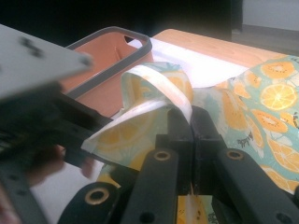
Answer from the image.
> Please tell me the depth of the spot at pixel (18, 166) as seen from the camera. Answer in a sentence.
That's 120 mm.
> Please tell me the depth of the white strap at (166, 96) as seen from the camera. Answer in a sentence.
That's 101 mm.
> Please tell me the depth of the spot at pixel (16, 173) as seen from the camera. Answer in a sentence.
That's 117 mm.
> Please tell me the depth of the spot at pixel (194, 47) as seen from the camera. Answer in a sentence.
That's 505 mm.
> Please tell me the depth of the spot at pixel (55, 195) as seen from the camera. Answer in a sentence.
That's 283 mm.
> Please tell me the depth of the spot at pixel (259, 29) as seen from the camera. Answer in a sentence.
That's 1568 mm.
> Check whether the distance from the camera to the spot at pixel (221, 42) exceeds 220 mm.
Yes.
